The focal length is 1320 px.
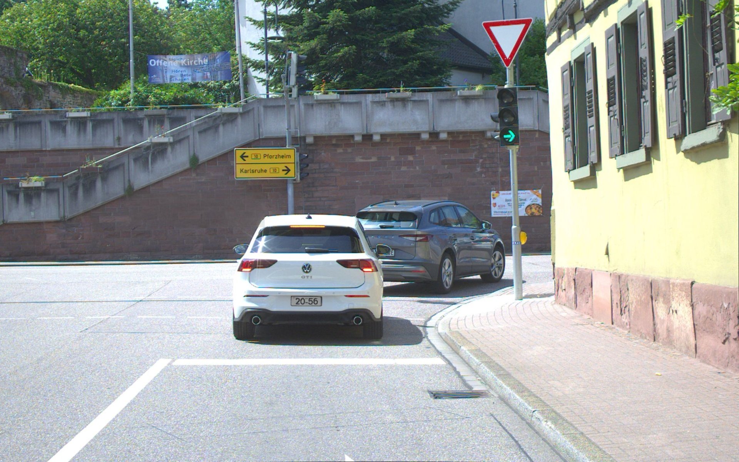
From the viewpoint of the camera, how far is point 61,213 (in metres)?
43.5

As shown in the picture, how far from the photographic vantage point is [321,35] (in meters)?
50.7

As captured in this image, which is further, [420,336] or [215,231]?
[215,231]

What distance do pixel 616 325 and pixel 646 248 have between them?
1.68m

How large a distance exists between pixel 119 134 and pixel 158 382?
35.9m

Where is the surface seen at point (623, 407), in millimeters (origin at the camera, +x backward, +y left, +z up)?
(-9253, -1799, -1263)

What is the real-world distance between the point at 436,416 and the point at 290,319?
17.3 ft

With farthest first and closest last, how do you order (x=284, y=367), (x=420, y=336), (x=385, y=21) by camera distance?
(x=385, y=21) → (x=420, y=336) → (x=284, y=367)

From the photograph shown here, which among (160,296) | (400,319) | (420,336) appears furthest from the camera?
(160,296)

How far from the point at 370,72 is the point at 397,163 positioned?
5614 mm

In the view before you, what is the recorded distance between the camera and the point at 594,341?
1346 cm

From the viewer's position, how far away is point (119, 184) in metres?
43.5

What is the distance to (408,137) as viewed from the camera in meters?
44.0

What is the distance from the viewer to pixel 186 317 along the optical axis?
18.4 meters

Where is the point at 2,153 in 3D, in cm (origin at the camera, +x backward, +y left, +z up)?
(-4638, 1282, 256)

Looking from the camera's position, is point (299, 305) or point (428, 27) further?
point (428, 27)

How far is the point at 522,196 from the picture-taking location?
44010 millimetres

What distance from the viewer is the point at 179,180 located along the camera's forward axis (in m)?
43.8

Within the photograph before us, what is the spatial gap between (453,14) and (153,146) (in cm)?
1377

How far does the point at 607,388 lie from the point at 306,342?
5364mm

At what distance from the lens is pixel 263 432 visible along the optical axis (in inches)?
355

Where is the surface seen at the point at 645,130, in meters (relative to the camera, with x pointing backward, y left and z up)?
(-13.74, -2.90, 0.99)

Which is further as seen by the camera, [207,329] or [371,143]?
[371,143]
